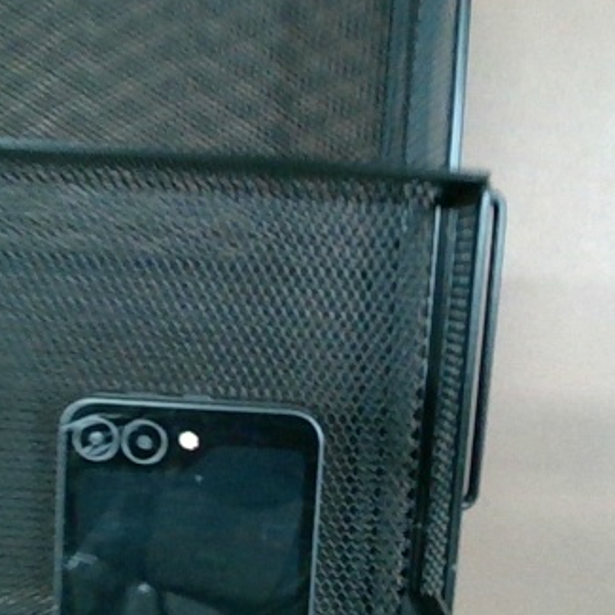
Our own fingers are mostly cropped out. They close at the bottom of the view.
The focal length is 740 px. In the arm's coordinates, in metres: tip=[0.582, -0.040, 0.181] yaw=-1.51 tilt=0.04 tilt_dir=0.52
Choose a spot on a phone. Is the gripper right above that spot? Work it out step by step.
Phone: at (188, 494)
Spot straight below the gripper: (203, 548)
Offset right in the image ~ -0.004 m
Offset up in the image ~ 0.014 m
Image right, in the arm's axes = (cos(yaw), sin(yaw)) = (cos(-1.51), sin(-1.51)) = (0.061, -0.998)
Image up, in the arm's axes = (-sin(yaw), cos(yaw)) = (0.998, 0.061)
Move = offset right * image right + offset up * image up = -0.004 * (0.061, -0.998) + 0.014 * (0.998, 0.061) = (0.014, 0.005) m
New position = tip + move = (0.582, -0.040) + (0.014, 0.005) = (0.596, -0.035) m
Length of the move = sqrt(0.014**2 + 0.005**2) = 0.015 m
Lined up (within 0.02 m)? 0.015 < 0.02, so yes
